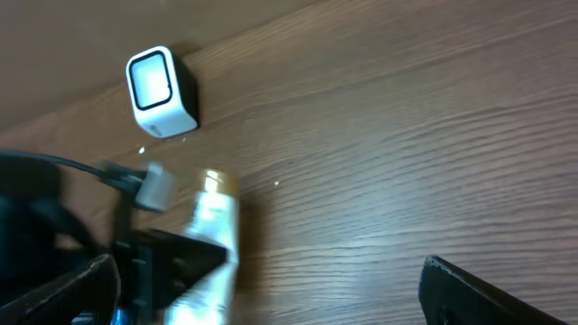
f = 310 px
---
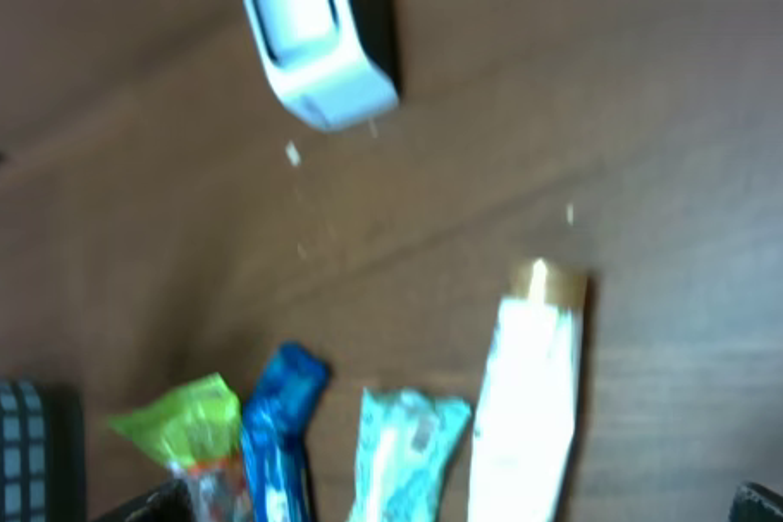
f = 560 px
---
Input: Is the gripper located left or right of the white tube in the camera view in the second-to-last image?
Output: right
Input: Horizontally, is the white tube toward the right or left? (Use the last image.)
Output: right
